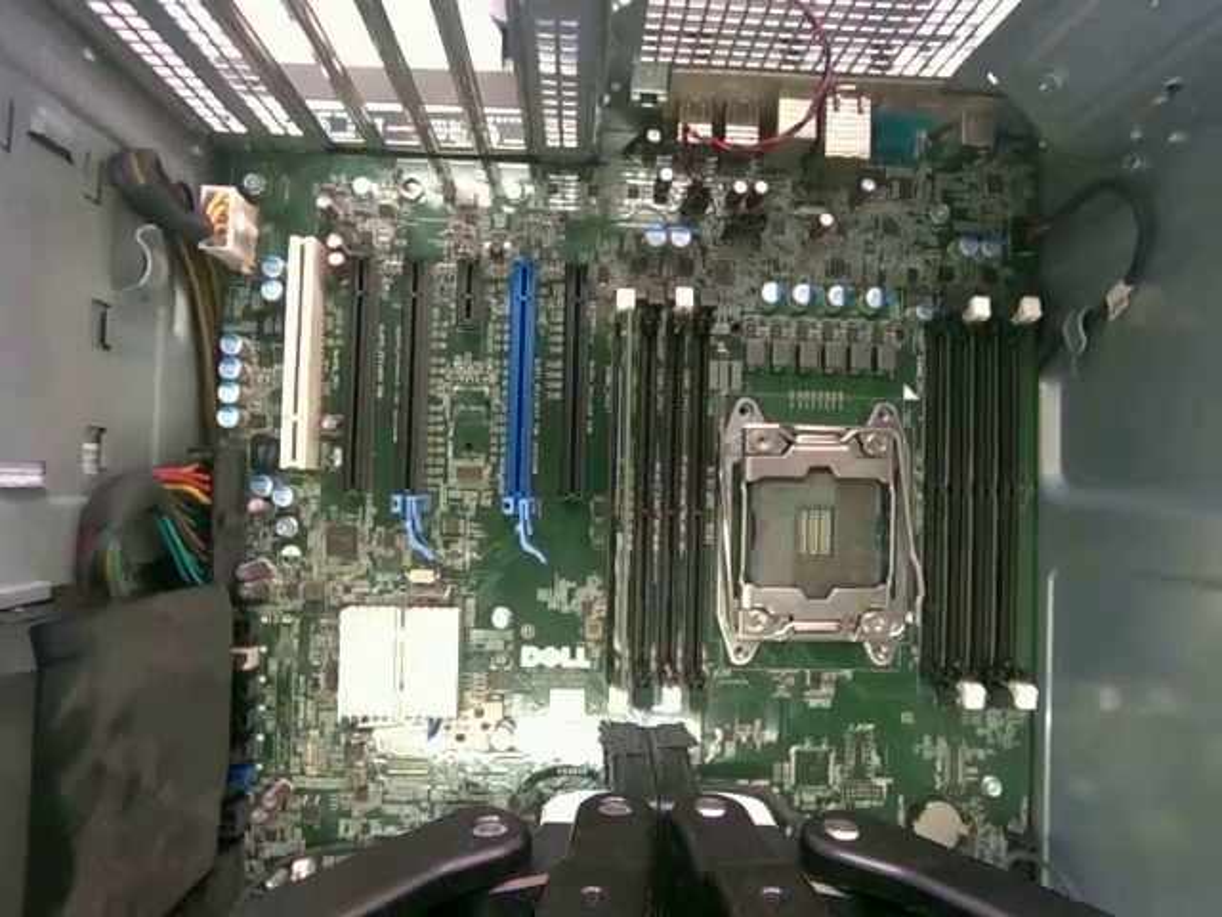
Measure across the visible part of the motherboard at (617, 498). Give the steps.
Physical span ≈ 30.5 cm
Opposite edges: (250, 497), (1033, 501)
Span in pixels = sqrt((1033 - 250)^2 + (501 - 497)^2) = 783 px
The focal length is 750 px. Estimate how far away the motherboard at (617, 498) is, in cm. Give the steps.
Depth = focal length * physical span / span in pixels = 750 * 30.5 / 783 = 29.2 cm
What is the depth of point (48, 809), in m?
0.173
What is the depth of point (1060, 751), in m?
0.284
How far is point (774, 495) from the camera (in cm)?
29.2
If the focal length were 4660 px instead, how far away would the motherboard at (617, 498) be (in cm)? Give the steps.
Depth = focal length * physical span / span in pixels = 4660 * 30.5 / 783 = 181.5 cm
